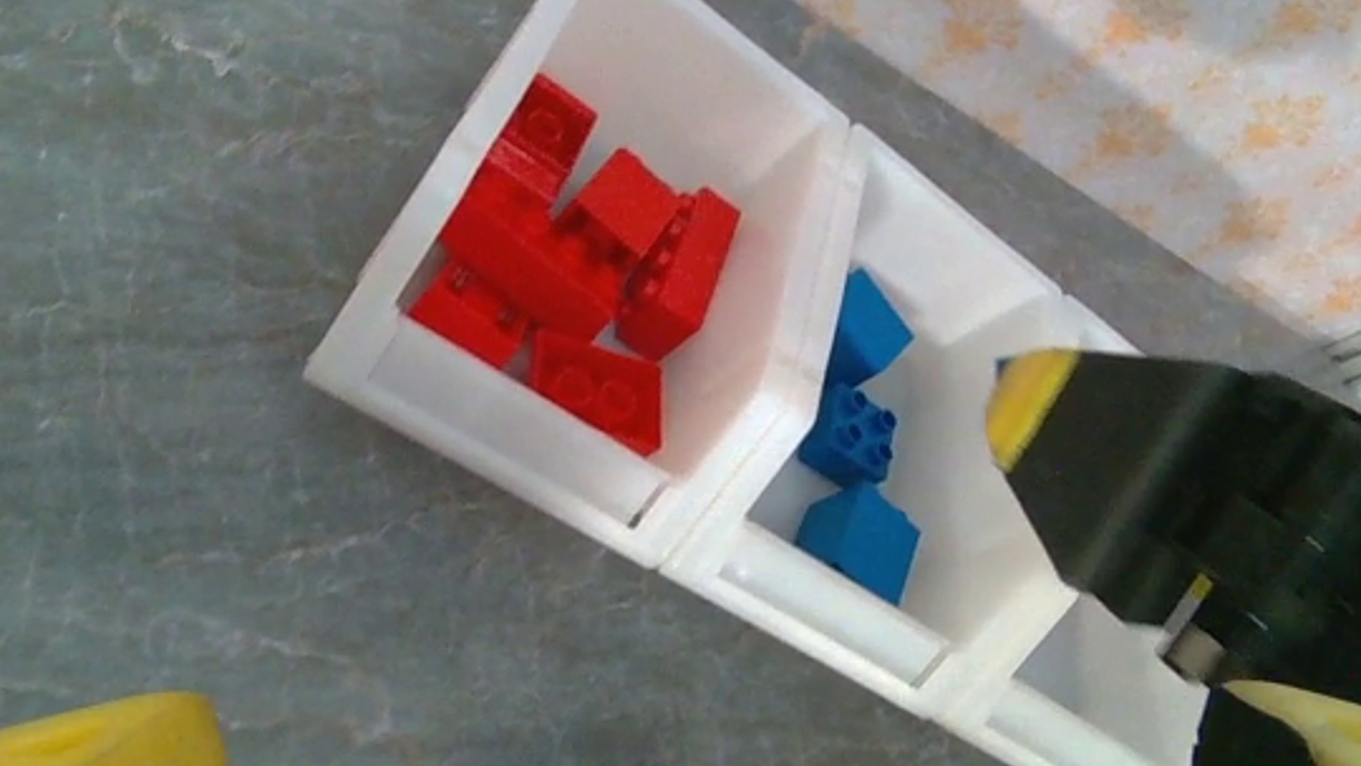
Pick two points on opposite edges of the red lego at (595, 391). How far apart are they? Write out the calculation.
True span ≈ 4.7 cm
Opposite edges: (531, 372), (661, 412)
Apparent span = √((661 − 531)² + (412 − 372)²) = 136 px
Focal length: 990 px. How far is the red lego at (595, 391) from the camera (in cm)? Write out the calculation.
Distance = focal length × true span ÷ apparent span = 990 × 4.7 ÷ 136 = 34.2 cm
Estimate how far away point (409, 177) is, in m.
0.349
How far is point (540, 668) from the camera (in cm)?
30.3
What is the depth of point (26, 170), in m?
0.275
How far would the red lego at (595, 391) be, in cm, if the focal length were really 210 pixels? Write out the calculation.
Distance = focal length × true span ÷ apparent span = 210 × 4.7 ÷ 136 = 7.3 cm
